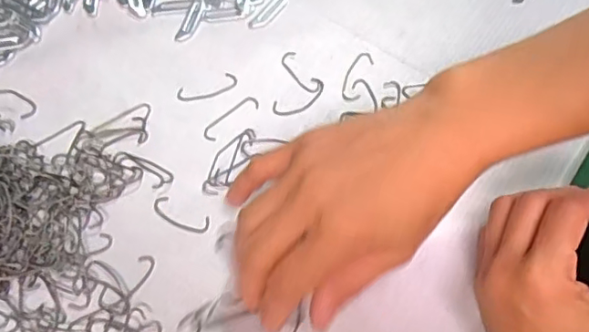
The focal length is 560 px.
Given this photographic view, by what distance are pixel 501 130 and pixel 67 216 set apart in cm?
24.2

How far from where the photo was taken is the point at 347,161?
25.6cm

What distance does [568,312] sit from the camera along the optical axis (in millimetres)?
258

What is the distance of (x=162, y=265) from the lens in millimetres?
320

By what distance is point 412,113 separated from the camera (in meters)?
0.26

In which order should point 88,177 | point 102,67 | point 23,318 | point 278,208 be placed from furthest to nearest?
1. point 102,67
2. point 88,177
3. point 23,318
4. point 278,208

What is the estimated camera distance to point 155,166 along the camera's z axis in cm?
34.4

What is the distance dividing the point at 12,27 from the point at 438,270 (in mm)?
320

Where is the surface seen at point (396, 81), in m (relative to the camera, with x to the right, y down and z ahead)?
(0.068, -0.057, 0.376)

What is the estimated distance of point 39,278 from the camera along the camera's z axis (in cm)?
31.2

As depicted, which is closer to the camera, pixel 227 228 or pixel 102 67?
pixel 227 228

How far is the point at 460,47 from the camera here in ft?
1.28

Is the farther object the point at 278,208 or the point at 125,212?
the point at 125,212

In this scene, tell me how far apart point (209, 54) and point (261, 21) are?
4.6cm

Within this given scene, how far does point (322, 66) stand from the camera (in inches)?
14.98

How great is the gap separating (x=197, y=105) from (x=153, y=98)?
2.9 cm

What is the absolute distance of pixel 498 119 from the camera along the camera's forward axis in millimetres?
249

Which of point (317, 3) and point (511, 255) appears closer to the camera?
point (511, 255)

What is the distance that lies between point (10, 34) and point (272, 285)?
25.9 centimetres

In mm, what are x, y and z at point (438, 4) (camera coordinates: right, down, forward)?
(105, -118, 407)

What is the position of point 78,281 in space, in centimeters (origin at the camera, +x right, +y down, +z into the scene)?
(-12.1, 6.5, 31.3)

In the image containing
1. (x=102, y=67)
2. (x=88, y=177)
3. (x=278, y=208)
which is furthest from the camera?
(x=102, y=67)
